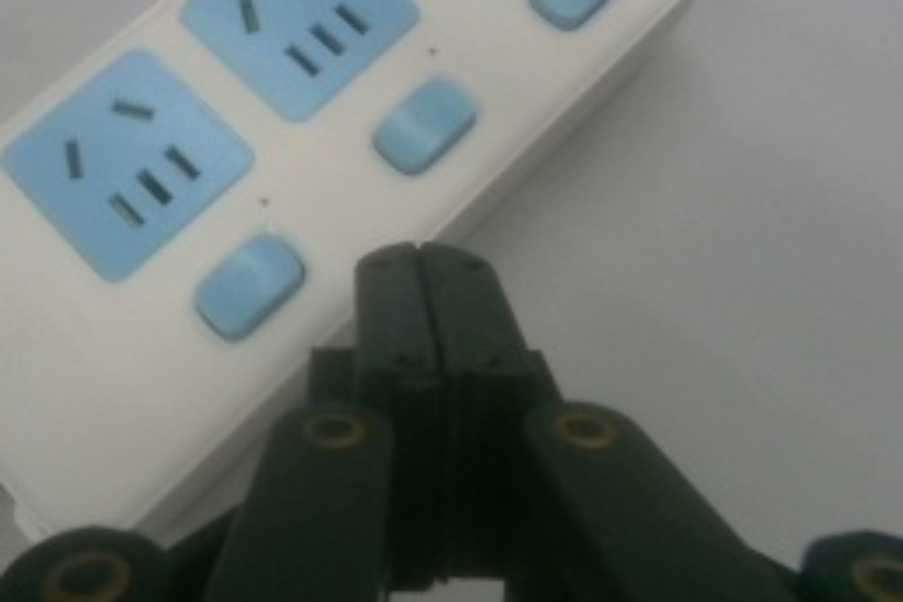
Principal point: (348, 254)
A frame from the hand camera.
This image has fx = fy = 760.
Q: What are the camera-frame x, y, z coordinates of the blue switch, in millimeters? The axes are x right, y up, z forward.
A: -16, -5, 127
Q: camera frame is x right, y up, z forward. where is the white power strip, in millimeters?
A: -10, 12, 133
